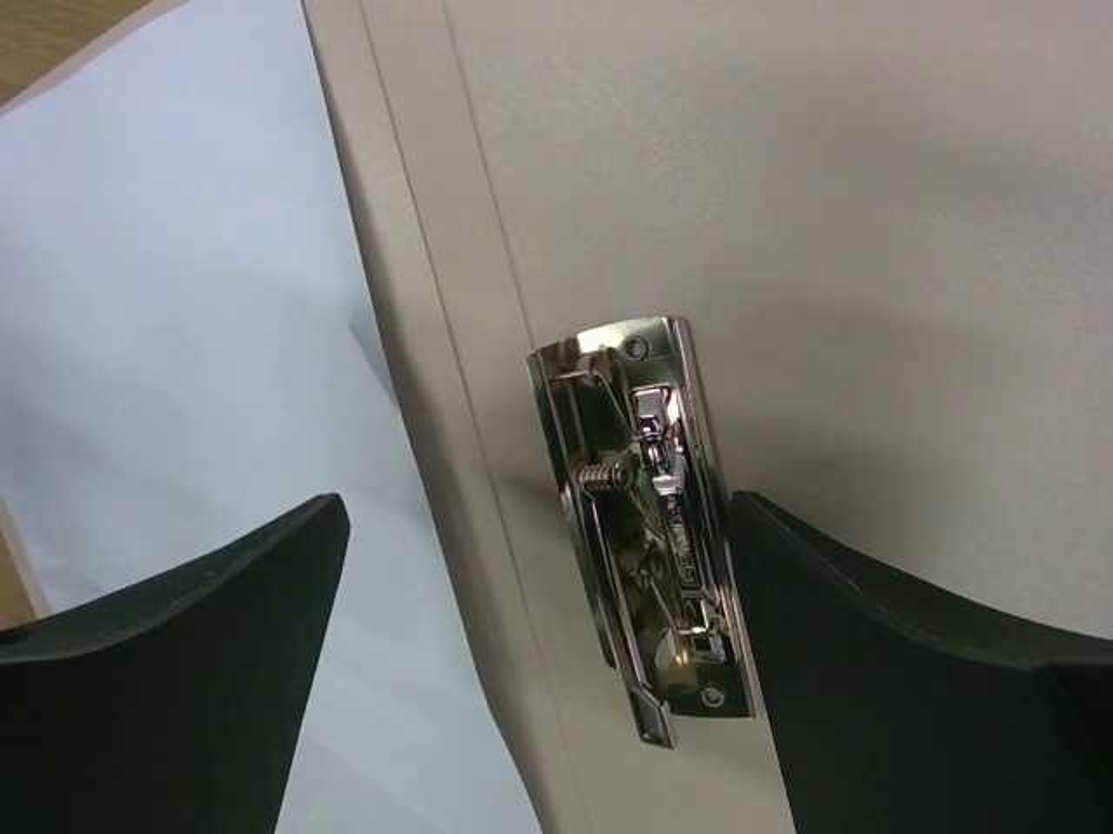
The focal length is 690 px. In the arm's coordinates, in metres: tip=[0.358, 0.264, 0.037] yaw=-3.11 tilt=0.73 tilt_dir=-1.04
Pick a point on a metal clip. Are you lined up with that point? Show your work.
Metal clip: at (647, 523)
Going straight down, the gripper lands at: (557, 491)
Offset right in the picture ≈ 0.022 m
Offset up in the picture ≈ -0.005 m
Picture right, in the arm's axes = (cos(yaw), sin(yaw)) = (cos(-3.11), sin(-3.11)) = (-1.000, -0.032)
Picture up, in the arm's axes = (-sin(yaw), cos(yaw)) = (0.032, -1.000)
Move = offset right × picture right + offset up × picture up = 0.022 × (-1.000, -0.032) + (-0.005) × (0.032, -1.000) = (-0.022, 0.004) m
Goal = tip + move = (0.358, 0.264) + (-0.022, 0.004) = (0.336, 0.268) m
Length of the move = √((-0.022)² + 0.004²) = 0.022 m
Lined up (within 0.02 m)? 0.022 ≥ 0.02, so no
